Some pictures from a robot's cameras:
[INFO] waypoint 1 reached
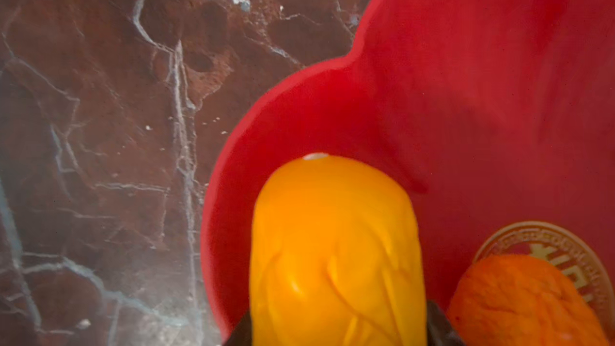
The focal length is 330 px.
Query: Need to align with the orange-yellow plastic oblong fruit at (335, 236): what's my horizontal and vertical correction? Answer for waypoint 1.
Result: Move the gripper 0.000 metres left and 0.038 metres up.
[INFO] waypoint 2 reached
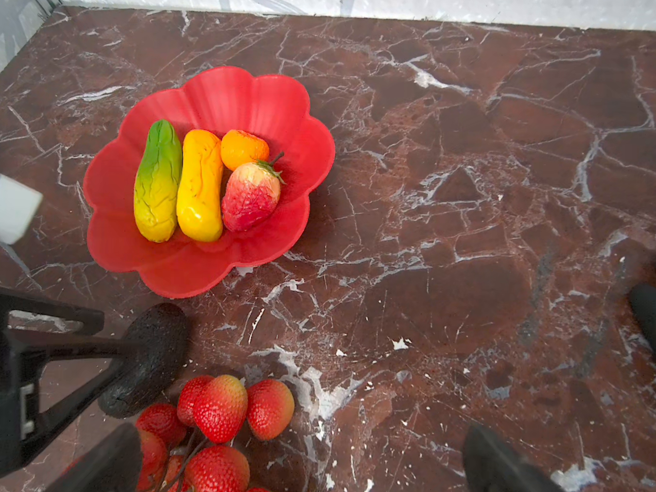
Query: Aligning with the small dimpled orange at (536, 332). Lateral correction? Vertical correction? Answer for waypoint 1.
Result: The offset is 0.060 metres right and 0.008 metres down.
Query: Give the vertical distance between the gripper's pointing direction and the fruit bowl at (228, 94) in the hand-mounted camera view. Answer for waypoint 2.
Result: Estimate: 0.068 metres up.
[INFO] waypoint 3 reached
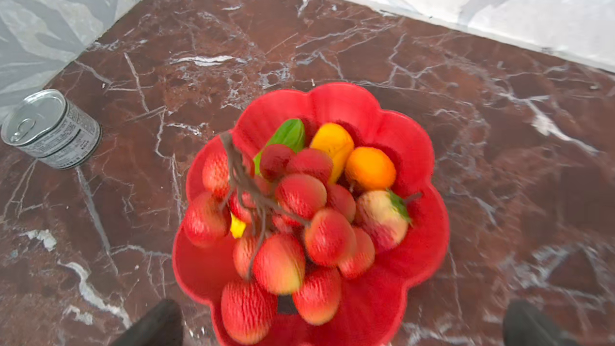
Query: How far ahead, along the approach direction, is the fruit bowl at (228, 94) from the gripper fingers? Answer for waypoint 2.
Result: About 0.356 metres, forward only.
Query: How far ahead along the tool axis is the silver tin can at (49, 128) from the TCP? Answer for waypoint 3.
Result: 0.280 metres forward.
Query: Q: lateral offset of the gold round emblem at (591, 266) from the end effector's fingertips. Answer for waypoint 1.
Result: Best guess: 0.107 metres right.
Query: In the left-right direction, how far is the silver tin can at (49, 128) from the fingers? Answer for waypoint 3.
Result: Just about 0.332 metres left.
